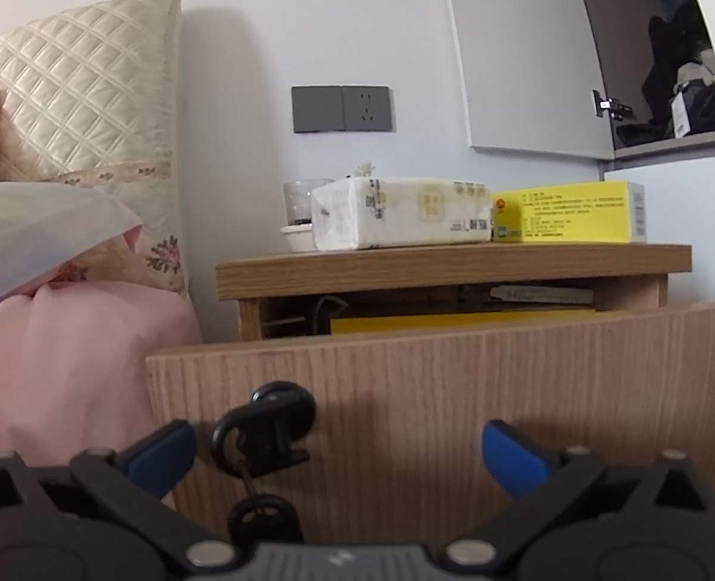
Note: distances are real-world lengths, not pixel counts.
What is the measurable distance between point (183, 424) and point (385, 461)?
0.07 m

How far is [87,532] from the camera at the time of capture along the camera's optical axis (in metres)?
0.05

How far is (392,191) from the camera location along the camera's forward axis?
336 mm

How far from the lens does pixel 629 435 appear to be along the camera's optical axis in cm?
16.4

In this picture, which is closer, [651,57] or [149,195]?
[149,195]

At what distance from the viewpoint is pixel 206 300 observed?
709 mm

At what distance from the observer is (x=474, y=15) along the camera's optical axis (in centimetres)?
73.7

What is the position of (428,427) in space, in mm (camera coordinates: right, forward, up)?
(26, 154, -49)

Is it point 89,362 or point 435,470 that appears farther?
point 89,362

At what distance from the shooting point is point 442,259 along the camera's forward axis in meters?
0.29

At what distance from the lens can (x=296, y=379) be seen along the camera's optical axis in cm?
14.8

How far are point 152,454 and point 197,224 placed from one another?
651 millimetres

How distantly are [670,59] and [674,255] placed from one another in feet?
2.70

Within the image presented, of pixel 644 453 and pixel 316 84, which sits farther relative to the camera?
pixel 316 84

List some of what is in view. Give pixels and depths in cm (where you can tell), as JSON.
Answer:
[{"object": "yellow box", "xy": [570, 212], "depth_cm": 36.6}, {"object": "white tissue pack", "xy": [402, 215], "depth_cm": 34.1}, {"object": "glass cup", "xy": [301, 203]}, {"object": "pale flat packet", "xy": [540, 294], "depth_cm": 39.3}]

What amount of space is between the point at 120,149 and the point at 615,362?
62.1 cm

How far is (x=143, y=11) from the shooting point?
1.792 feet

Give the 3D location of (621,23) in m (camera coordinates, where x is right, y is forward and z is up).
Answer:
(0.643, 0.789, 0.664)
